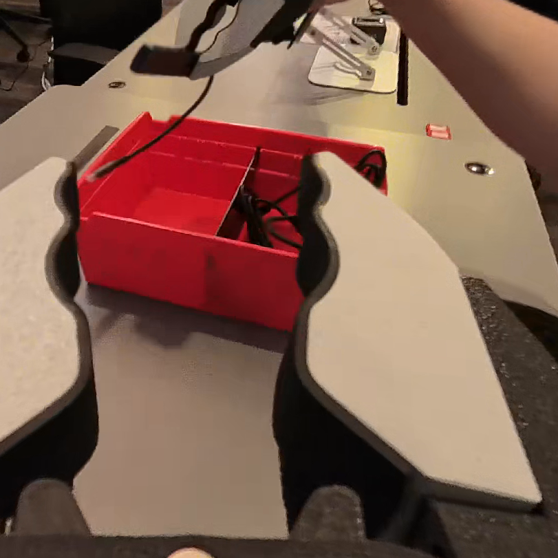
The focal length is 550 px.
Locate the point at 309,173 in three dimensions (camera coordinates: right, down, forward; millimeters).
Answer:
(5, -24, 122)

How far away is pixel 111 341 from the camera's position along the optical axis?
502 millimetres

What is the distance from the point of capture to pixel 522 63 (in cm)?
43.4

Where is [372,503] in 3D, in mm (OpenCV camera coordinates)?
(10, 26, 73)

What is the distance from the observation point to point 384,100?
1013mm

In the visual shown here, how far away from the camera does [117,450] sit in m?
0.43

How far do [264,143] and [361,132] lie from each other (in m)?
0.28

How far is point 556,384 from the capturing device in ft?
0.27

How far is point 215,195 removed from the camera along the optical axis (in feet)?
2.21

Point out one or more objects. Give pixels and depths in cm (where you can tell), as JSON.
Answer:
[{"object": "grey table", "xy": [431, 201], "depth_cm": 72.9}, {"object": "hub", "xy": [165, 62], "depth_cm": 38.0}, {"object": "black mat", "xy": [537, 336]}, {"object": "red bin", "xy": [184, 243], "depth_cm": 47.3}]

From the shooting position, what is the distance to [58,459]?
0.235 feet

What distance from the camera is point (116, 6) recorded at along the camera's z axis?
57.81 inches
